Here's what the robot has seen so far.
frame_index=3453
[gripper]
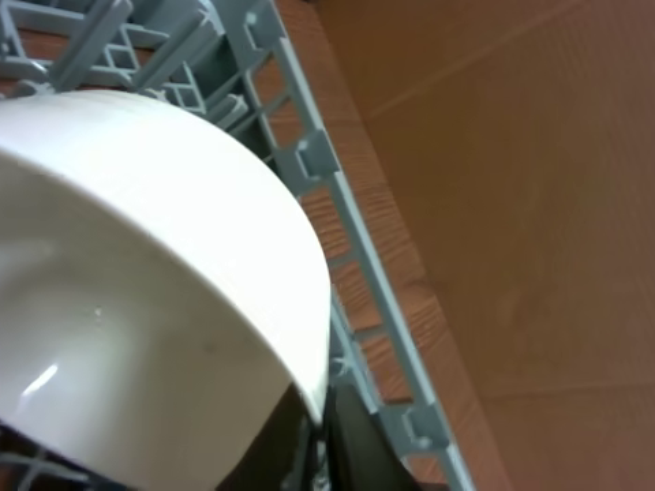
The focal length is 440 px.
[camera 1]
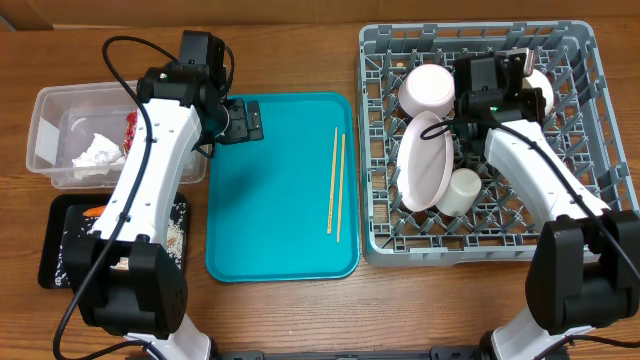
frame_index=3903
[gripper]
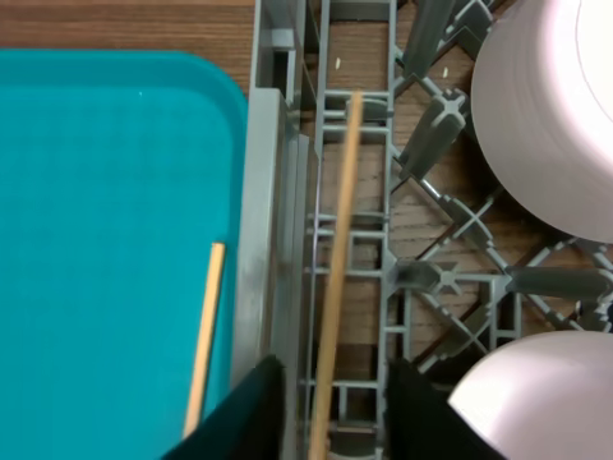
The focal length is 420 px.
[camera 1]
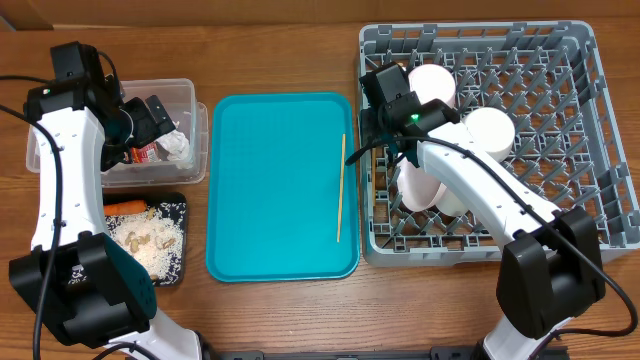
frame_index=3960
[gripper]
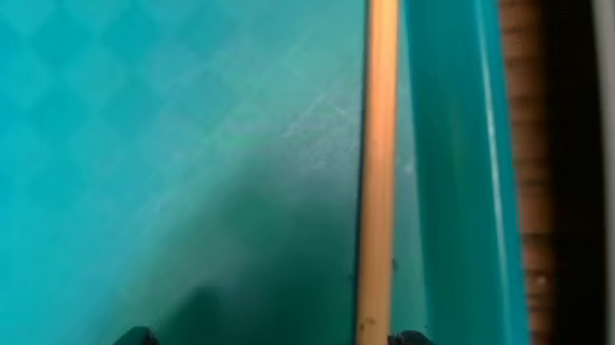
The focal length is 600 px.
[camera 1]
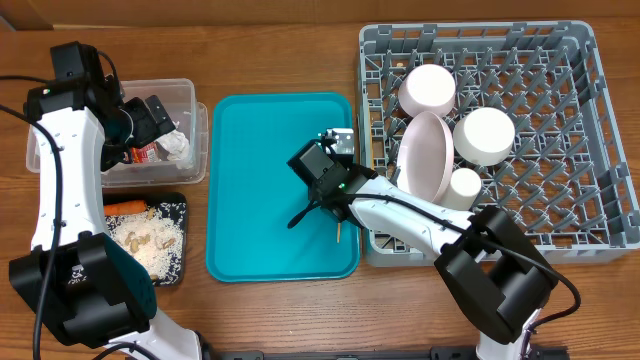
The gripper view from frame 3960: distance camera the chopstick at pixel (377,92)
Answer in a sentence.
The estimated depth of the chopstick at pixel (377,92) from the camera is 5.3 inches.

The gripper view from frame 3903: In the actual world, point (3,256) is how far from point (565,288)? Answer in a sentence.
Point (3,256) and point (565,288) are 10.8 inches apart.

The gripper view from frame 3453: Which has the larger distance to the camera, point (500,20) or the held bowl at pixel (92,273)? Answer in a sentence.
Of point (500,20) and the held bowl at pixel (92,273), the more distant from the viewpoint is point (500,20).

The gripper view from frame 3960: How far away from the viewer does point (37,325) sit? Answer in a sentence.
The z-distance from the camera to point (37,325) is 5.2 inches.

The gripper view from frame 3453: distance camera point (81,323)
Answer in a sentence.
The depth at point (81,323) is 5.6 inches.

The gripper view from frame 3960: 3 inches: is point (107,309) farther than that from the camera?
yes

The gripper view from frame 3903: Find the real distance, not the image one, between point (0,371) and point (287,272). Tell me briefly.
Straight-line distance, point (0,371) to point (287,272): 7.1 inches.

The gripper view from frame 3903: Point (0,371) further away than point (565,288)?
yes

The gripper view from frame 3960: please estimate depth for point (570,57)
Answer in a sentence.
The distance from the camera to point (570,57) is 5.6 inches.

